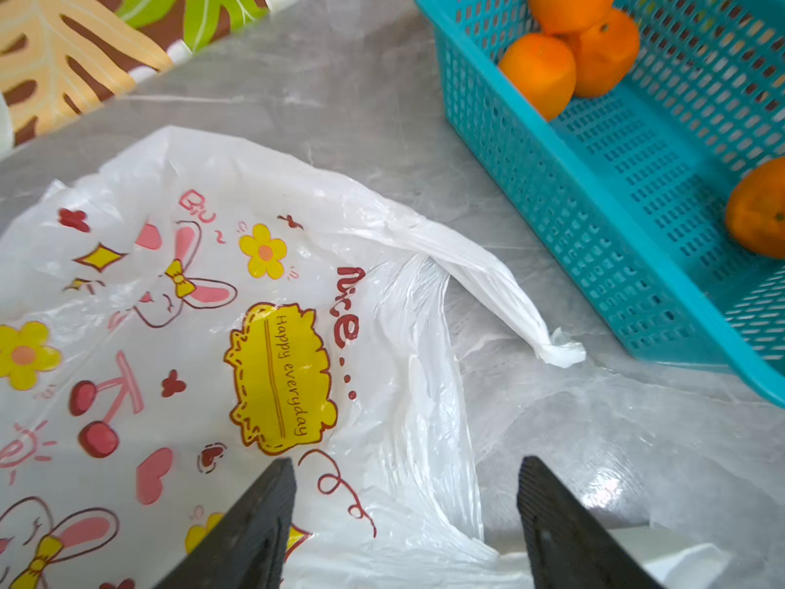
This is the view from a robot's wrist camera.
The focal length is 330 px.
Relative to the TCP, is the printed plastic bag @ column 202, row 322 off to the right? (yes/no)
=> No.
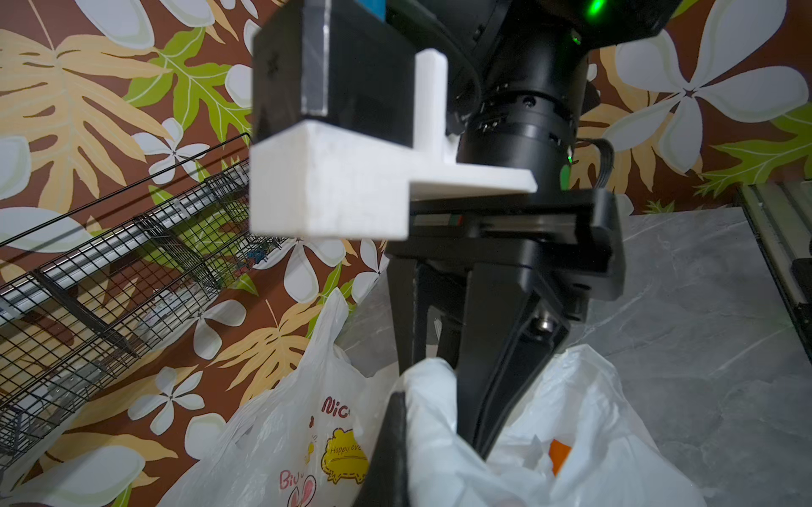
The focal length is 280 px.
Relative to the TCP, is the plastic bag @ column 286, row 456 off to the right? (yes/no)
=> No.
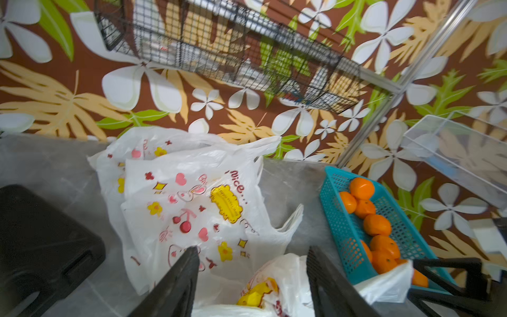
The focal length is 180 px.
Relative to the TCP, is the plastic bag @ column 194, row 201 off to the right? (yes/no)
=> No.
